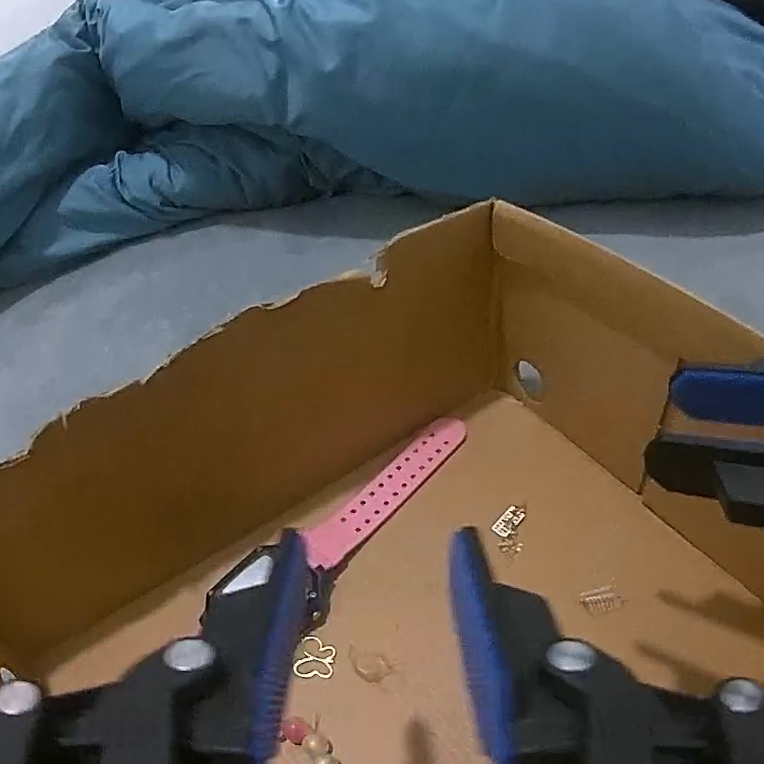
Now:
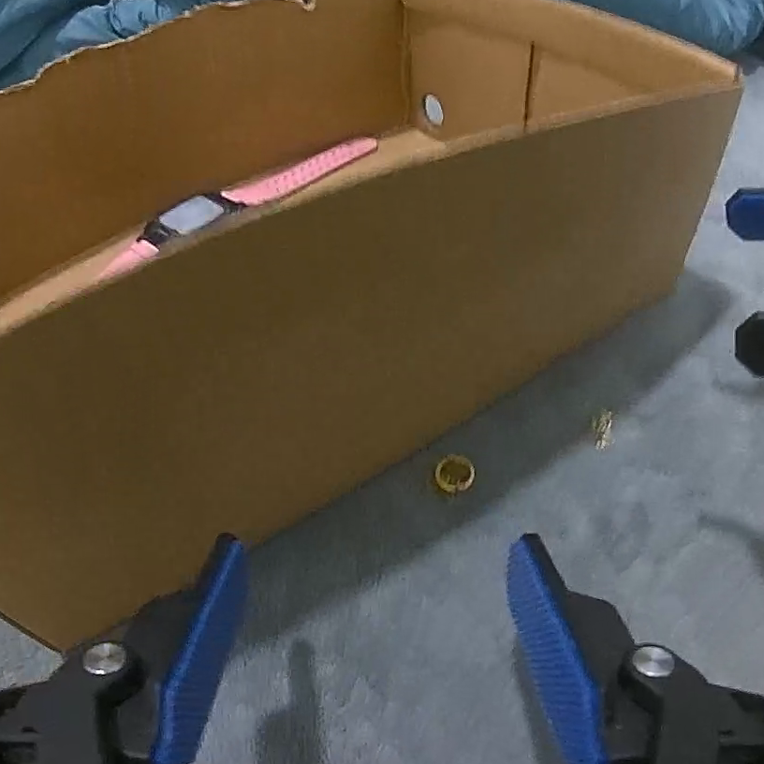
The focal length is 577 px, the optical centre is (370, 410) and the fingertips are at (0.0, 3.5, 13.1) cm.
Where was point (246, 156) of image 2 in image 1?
[309, 470]
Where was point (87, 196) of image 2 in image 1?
[125, 547]
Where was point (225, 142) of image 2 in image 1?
[282, 462]
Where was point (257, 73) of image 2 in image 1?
[320, 379]
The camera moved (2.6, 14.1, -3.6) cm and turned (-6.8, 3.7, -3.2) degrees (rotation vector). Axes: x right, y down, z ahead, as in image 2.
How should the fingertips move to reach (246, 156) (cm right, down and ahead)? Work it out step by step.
Match in image 1: (309, 470)
Lens distortion: too large to triangulate
Depth ~ 30.7 cm
Right of the camera ~ -7.2 cm
Down from the camera ~ -14.7 cm
Offset = (right, down, depth) - fingertips = (-7.2, -14.7, 30.7) - (0.0, 3.5, 13.1) = (-7.2, -18.2, 17.6) cm
Would the fingertips close on that exact spot? no
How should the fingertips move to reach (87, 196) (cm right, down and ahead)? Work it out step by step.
Match in image 1: (125, 547)
Lens distortion: too large to triangulate
Depth ~ 26.3 cm
Right of the camera ~ -14.9 cm
Down from the camera ~ -11.3 cm
Offset = (right, down, depth) - fingertips = (-14.9, -11.3, 26.3) - (0.0, 3.5, 13.1) = (-14.9, -14.8, 13.2) cm
Would the fingertips close on that exact spot? no
